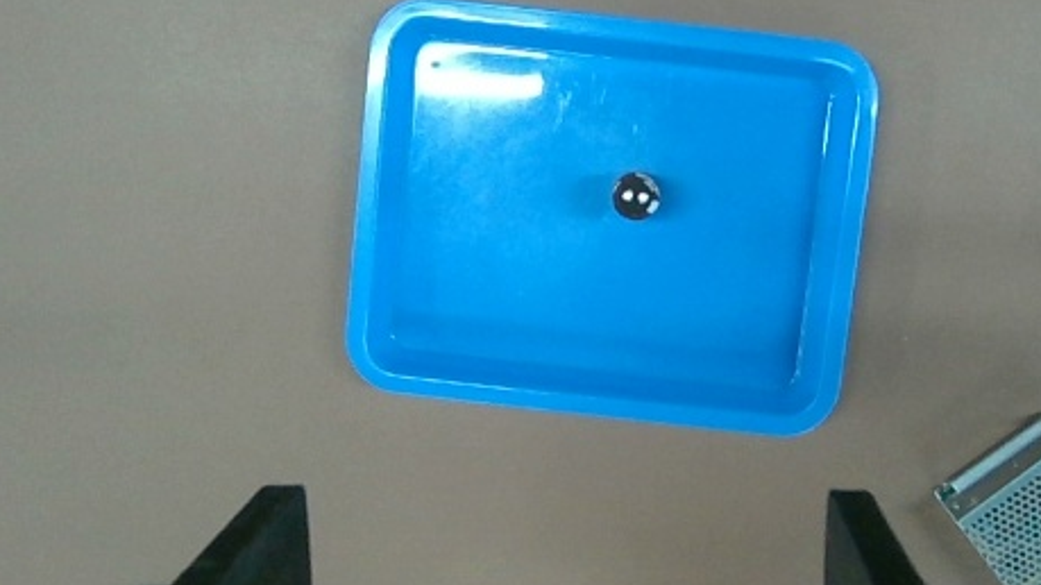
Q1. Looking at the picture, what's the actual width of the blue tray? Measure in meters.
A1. 0.334 m

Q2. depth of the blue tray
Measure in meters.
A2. 0.616 m

